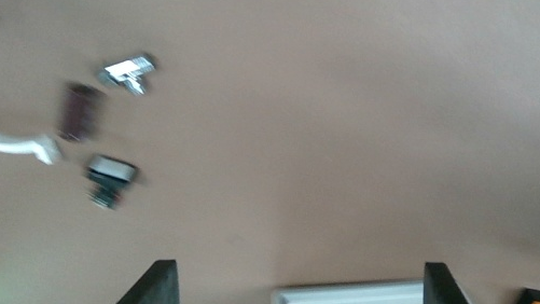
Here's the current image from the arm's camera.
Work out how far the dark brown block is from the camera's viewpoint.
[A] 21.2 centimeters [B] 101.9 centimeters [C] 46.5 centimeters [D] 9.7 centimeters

C

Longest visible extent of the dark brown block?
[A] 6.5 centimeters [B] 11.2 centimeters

A

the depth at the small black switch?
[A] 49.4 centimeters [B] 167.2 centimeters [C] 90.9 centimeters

A

